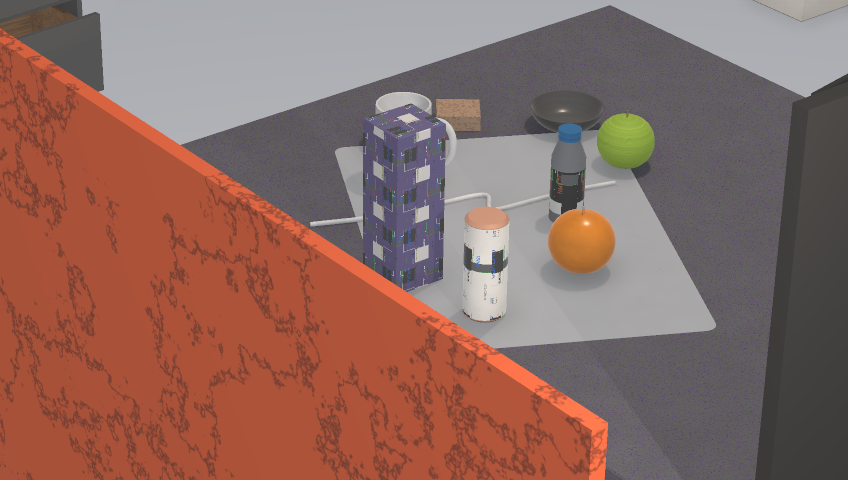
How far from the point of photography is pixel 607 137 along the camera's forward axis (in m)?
3.184

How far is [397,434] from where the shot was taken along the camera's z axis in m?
2.421

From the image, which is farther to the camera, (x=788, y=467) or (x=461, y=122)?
(x=461, y=122)

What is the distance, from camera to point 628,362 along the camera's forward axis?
2.788 m

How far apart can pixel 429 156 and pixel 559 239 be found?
20.5 centimetres

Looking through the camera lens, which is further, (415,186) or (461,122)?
(461,122)

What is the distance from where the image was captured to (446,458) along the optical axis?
236.2 centimetres

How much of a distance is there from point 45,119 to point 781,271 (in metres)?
0.992

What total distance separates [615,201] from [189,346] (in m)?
0.687

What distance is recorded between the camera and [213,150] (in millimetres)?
3249

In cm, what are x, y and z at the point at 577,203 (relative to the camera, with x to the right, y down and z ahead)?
(19.8, -4.7, 306.5)

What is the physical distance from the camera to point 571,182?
3046mm

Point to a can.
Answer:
(485,264)

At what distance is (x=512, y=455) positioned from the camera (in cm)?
226.8

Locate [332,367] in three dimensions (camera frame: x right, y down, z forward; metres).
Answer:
(-0.095, 0.133, 2.484)

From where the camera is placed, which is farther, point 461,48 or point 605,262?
point 461,48

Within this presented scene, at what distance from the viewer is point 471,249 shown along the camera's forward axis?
2816mm

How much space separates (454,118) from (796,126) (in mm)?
1152

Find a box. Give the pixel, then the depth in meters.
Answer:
(404, 196), 2.853 meters
